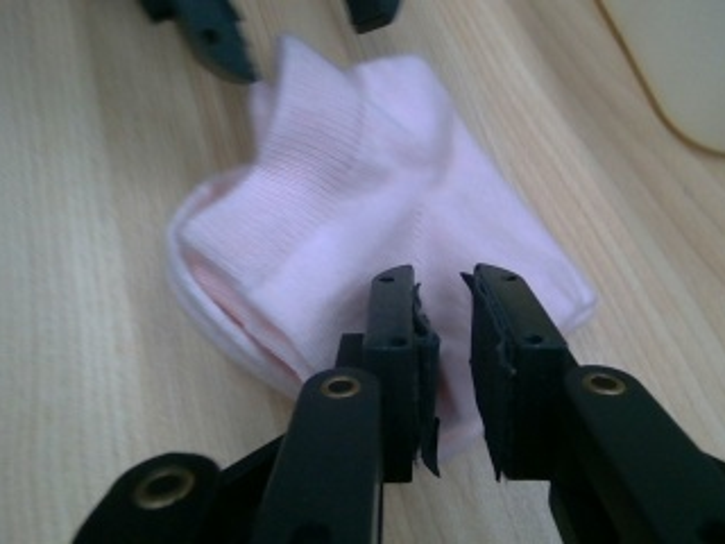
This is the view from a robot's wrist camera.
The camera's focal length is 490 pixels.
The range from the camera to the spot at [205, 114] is 15.3 cm.
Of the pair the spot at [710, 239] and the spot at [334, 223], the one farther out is the spot at [710, 239].
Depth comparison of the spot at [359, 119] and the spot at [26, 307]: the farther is the spot at [26, 307].
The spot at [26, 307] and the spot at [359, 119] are 9.3 cm apart.
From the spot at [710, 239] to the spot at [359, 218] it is 13.5 cm.
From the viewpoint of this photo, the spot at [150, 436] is 11.5 cm away.
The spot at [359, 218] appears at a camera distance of 9.2 cm.
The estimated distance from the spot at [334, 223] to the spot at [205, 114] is 8.4 cm.
